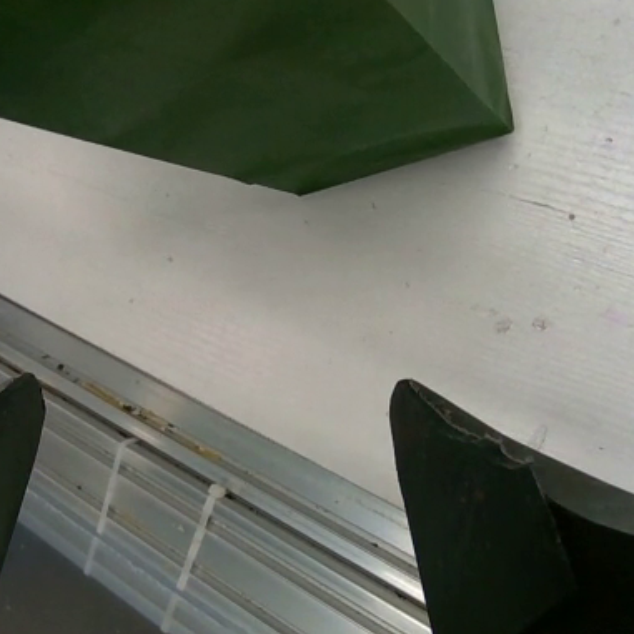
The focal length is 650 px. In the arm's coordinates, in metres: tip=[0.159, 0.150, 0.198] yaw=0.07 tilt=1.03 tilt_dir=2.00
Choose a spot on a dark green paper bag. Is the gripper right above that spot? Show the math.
Dark green paper bag: pixel (295, 52)
Where the gripper would land: (428, 373)
Error right in the picture ≈ 0.007 m, ignoring height (the point only appears left of the landing spot because of the viewpoint)
Error up in the picture ≈ 0.089 m
Picture right, in the arm's axes = (cos(yaw), sin(yaw)) = (cos(0.07), sin(0.07)) = (0.998, 0.070)
Picture up, in the arm's axes = (-sin(yaw), cos(yaw)) = (-0.070, 0.998)
Move = error right × picture right + error up × picture up = 0.007 × (0.998, 0.070) + 0.089 × (-0.070, 0.998) = (0.001, 0.089) m
Goal = tip + move = (0.159, 0.150) + (0.001, 0.089) = (0.160, 0.239) m
Distance to move = √(0.001² + 0.089²) = 0.089 m
Lined up (within 0.02 m)? 0.089 ≥ 0.02, so no
